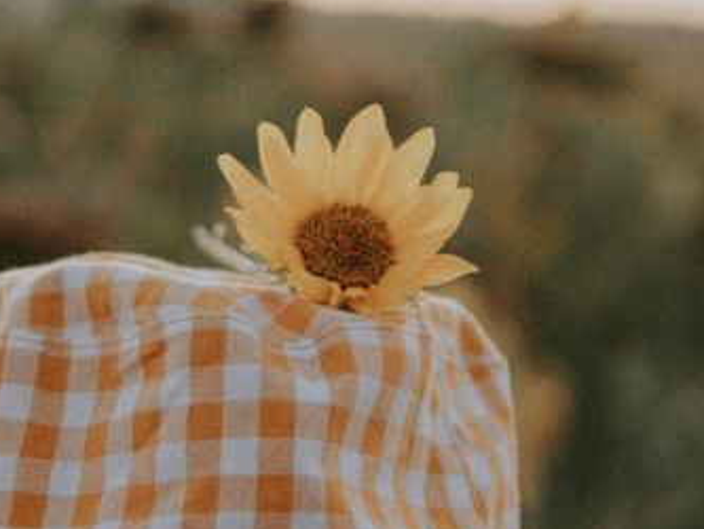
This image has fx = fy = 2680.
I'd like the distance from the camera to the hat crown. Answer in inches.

Around 34.3 inches

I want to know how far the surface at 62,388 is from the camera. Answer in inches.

Around 36.4 inches

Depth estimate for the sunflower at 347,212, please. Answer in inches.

Around 36.8 inches

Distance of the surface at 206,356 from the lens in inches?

Around 35.1 inches

